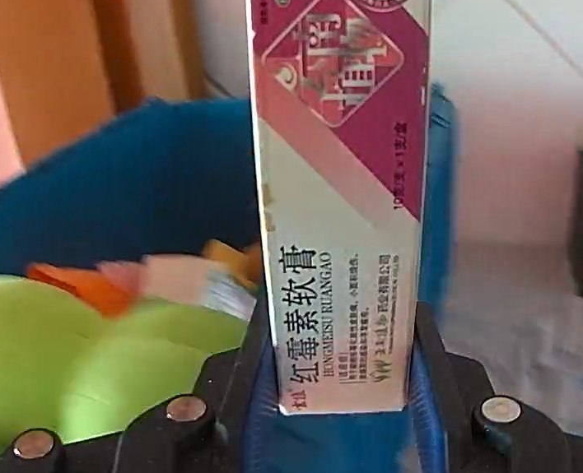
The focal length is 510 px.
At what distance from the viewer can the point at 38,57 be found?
0.730 metres

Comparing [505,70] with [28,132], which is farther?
[28,132]

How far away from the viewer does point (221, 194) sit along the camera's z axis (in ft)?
2.294

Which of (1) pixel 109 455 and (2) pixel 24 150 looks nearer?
(1) pixel 109 455

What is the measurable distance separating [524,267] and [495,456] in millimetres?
745

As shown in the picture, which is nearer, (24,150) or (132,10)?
(132,10)

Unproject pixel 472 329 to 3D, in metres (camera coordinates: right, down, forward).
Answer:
(0.242, 0.131, 0.652)

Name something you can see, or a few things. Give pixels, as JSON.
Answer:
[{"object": "blue storage bin", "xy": [76, 197]}]

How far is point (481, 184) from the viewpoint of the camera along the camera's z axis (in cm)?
71.3

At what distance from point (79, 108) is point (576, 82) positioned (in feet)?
2.441

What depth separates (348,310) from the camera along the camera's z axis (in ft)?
0.323

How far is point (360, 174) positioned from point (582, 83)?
2.126ft

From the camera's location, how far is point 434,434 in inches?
3.12

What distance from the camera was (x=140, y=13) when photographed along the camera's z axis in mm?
667

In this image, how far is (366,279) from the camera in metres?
0.095

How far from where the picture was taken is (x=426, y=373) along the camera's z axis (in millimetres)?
92

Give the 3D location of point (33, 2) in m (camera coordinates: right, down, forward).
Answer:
(-0.427, -0.360, 0.678)

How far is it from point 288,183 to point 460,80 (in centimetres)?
63.8
